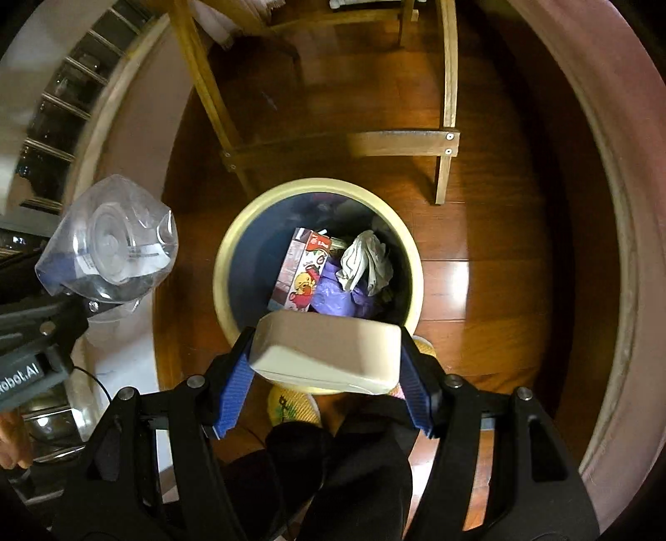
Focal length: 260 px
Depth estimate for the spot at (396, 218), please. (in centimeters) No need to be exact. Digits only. 26
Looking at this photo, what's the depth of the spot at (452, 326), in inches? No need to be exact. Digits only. 18
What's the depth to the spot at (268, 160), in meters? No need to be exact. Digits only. 0.43
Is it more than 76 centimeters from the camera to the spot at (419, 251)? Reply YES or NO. NO
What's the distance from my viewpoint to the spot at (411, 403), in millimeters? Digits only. 83
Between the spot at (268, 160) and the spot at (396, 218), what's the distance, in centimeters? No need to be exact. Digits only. 28
